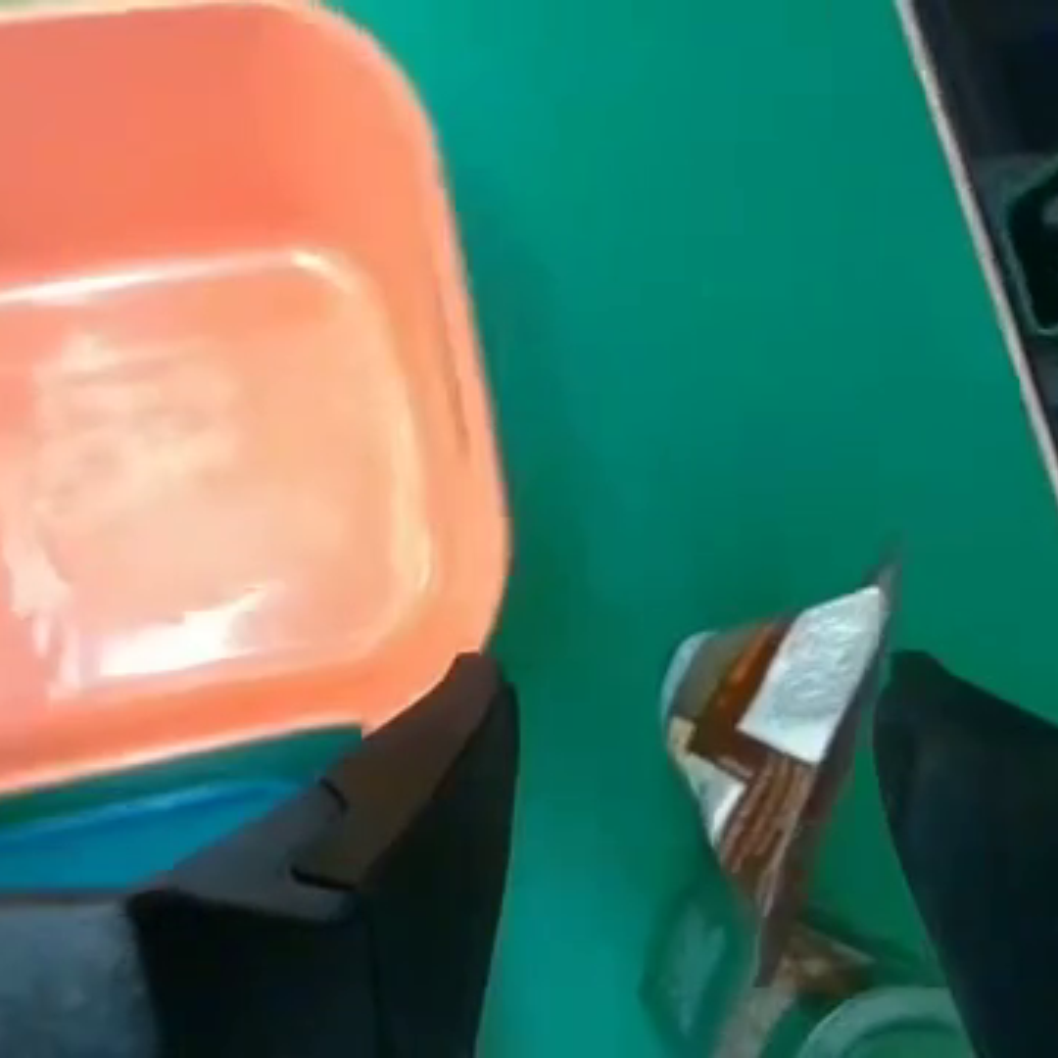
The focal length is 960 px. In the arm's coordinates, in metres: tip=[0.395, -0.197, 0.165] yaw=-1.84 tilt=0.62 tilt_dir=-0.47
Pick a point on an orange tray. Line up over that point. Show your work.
Orange tray: at (83, 504)
Spot straight below the gripper: (566, 752)
Offset right in the picture ≈ -0.126 m
Offset up in the picture ≈ 0.061 m
Picture right, in the arm's axes = (cos(yaw), sin(yaw)) = (cos(-1.84), sin(-1.84)) = (-0.266, -0.964)
Picture up, in the arm's axes = (-sin(yaw), cos(yaw)) = (0.964, -0.266)
Move = offset right * picture right + offset up * picture up = -0.126 * (-0.266, -0.964) + 0.061 * (0.964, -0.266) = (0.092, 0.105) m
New position = tip + move = (0.395, -0.197) + (0.092, 0.105) = (0.487, -0.092) m
Distance to move = sqrt(0.092^2 + 0.105^2) = 0.140 m
Lined up to begin with (within 0.02 m)? 0.140 >= 0.02, so no
